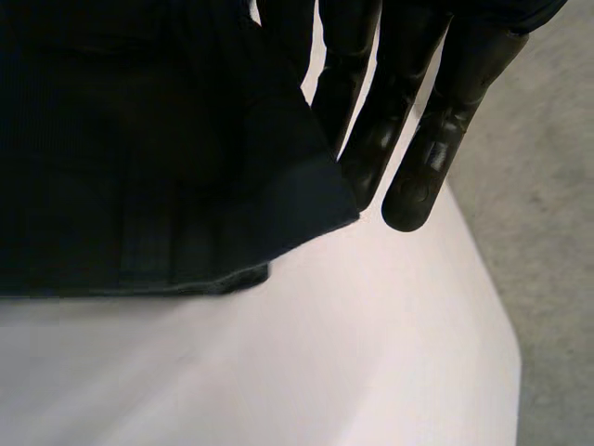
What distance separates the spot at (238,352) from the spot at (569,179)? In centimetres, please. Just the number. -> 54.1
Which object has the greater depth, the spot at (135,421) or the spot at (569,179)? -> spot at (569,179)
Estimate how far from the lens the spot at (231,361) is. In centimetres, please. Just the number. -> 20.9
depth of the spot at (501,144)
In centimetres, please. Just the number. -> 55.1
Please identify which of the spot at (522,80) and the spot at (238,352) is nearest the camera. -> spot at (238,352)
Find the depth of the spot at (178,404). In centimetres, please. Just the number. -> 17.9
In the actual world, the spot at (231,361) is how far from the spot at (178,404)? In centimetres, please. Just the number. -> 3.8
